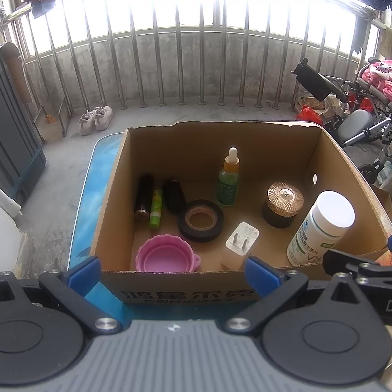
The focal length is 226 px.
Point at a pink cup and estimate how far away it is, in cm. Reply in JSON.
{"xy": [166, 253], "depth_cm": 29.1}
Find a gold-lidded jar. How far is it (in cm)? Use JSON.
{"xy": [282, 205], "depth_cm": 28.3}
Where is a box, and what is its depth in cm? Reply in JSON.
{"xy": [331, 157], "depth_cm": 26.7}
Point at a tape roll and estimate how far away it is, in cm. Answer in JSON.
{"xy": [201, 221], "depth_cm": 32.4}
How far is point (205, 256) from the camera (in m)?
0.30
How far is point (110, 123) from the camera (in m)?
1.44
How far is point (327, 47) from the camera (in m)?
1.00
